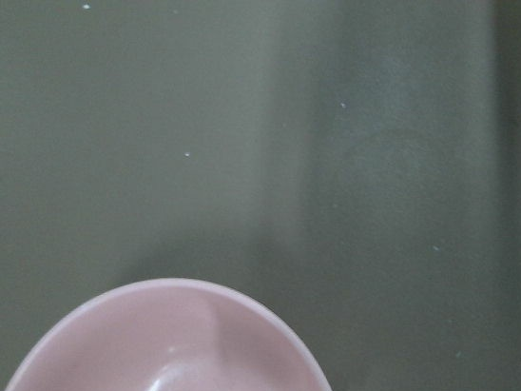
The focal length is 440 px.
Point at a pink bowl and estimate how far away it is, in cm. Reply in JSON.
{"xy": [165, 366], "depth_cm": 20.4}
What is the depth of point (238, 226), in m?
0.235
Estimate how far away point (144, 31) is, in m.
0.272
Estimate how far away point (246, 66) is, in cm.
25.7
